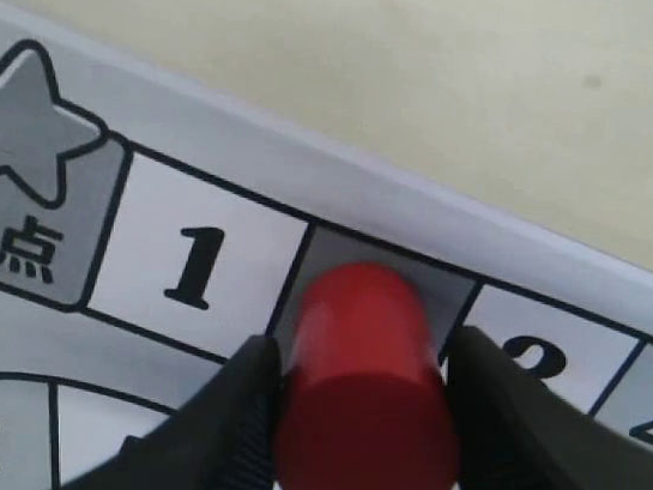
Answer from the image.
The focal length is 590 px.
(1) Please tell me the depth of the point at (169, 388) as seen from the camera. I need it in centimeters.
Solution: 16.4 centimeters.
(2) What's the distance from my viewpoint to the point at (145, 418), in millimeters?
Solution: 167 millimeters.
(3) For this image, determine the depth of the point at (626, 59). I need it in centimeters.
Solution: 13.4 centimeters.
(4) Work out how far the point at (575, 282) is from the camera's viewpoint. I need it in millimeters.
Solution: 151 millimeters.
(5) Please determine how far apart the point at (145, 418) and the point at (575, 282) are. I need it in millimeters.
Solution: 122 millimeters.
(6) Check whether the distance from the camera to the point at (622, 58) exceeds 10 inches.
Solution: No.
